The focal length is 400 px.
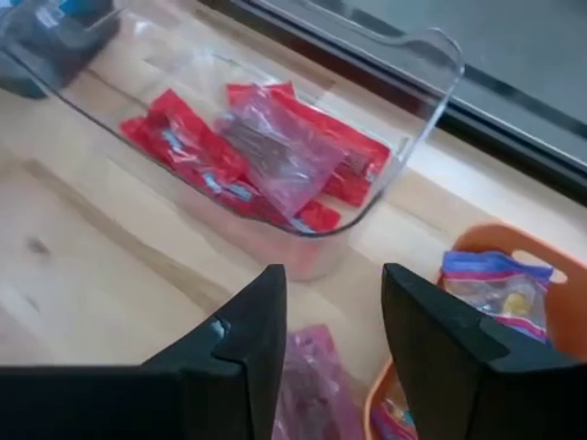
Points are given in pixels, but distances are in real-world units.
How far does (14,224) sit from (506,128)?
0.390m

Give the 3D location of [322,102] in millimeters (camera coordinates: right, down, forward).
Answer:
(26, -105, 352)

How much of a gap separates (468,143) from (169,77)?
0.273 metres

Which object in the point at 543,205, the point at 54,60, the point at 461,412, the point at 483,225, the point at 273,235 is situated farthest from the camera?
the point at 54,60

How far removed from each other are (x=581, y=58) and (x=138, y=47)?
184.5cm

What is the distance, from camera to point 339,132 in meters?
0.319

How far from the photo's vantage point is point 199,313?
270mm

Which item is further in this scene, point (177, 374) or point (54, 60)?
point (54, 60)

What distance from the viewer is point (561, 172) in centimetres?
30.1

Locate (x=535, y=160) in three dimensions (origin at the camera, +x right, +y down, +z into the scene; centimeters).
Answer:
(19.2, -4.7, 30.8)

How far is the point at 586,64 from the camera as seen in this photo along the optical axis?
5.096 ft

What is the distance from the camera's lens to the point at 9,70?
1.115 ft

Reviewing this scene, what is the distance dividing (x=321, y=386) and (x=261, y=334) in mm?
200

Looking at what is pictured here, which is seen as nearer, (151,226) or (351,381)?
(351,381)

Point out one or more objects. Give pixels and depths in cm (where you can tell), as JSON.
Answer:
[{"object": "orange bin", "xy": [583, 307], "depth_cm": 23.1}, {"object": "clear bin", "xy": [431, 73]}]

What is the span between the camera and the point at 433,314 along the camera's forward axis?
0.247 feet

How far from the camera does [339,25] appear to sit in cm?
37.3

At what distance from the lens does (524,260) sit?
24.2cm
